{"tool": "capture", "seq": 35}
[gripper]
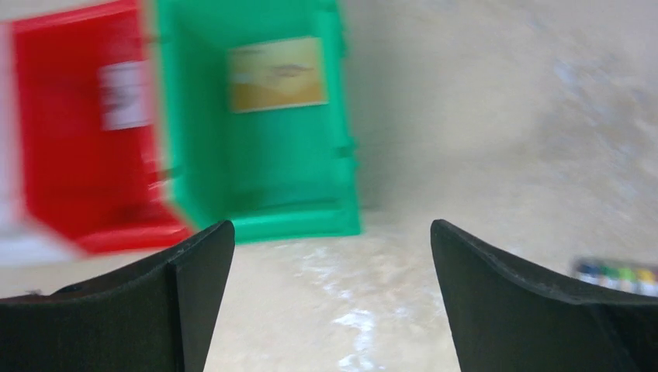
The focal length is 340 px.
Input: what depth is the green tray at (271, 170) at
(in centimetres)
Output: 28.9 centimeters
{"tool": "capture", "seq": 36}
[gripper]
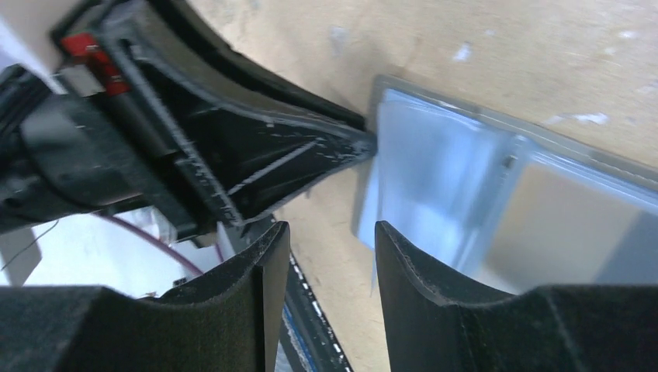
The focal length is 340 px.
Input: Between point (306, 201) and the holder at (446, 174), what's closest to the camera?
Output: the holder at (446, 174)
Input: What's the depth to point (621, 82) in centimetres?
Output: 10.1 centimeters
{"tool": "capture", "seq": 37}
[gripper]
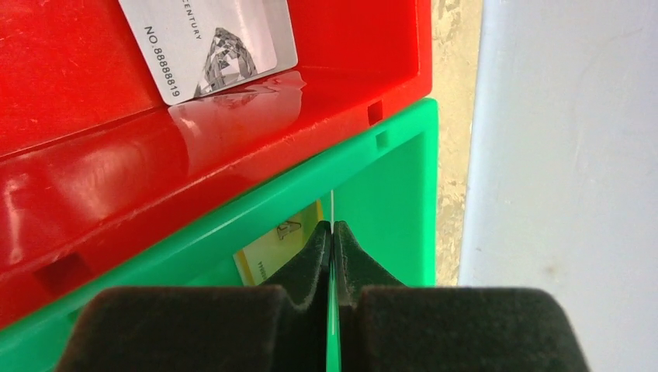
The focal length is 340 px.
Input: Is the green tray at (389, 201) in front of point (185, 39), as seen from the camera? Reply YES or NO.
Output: NO
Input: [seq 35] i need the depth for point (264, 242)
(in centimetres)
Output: 29.2 centimeters
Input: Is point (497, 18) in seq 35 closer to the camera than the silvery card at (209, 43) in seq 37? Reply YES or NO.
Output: NO
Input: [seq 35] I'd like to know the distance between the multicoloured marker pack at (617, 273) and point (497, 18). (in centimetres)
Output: 21.0 centimeters
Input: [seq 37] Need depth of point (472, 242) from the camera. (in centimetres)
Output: 42.9 centimeters
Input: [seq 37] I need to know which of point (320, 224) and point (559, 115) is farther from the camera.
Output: point (559, 115)
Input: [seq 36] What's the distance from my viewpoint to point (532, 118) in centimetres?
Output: 12.3 centimeters
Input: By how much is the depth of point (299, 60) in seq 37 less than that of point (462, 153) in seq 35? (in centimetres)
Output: 10.2 centimeters
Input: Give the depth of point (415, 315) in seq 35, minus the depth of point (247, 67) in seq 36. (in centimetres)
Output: 11.7 centimeters
